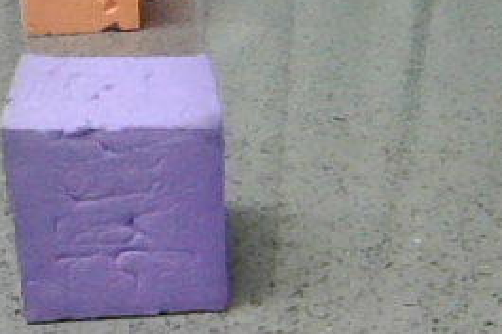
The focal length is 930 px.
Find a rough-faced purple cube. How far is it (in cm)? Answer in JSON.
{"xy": [116, 183], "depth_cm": 25.0}
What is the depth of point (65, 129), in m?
0.24
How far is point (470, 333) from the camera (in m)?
0.27
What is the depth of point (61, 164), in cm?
24.6
